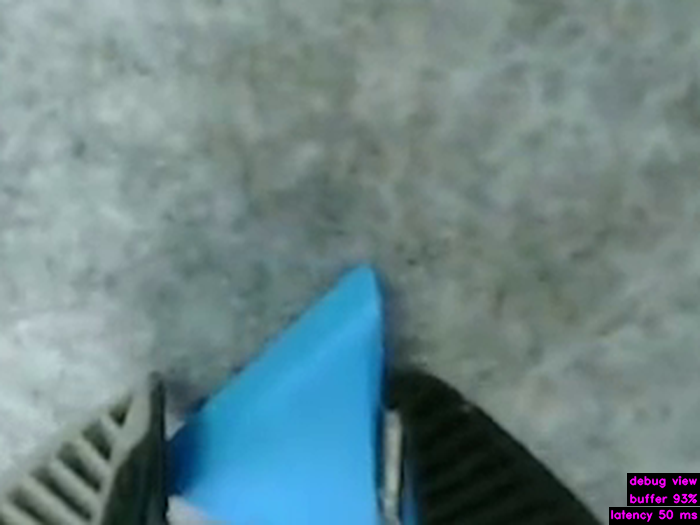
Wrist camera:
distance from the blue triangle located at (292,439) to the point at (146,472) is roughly 16 mm
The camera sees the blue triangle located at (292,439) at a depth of 109 mm.
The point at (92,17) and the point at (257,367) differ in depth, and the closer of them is the point at (92,17).
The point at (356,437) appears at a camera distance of 109 mm.
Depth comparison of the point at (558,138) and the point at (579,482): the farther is the point at (579,482).
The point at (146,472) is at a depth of 106 mm.
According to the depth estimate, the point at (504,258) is 98 mm from the camera.
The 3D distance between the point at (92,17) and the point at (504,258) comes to 42 mm.
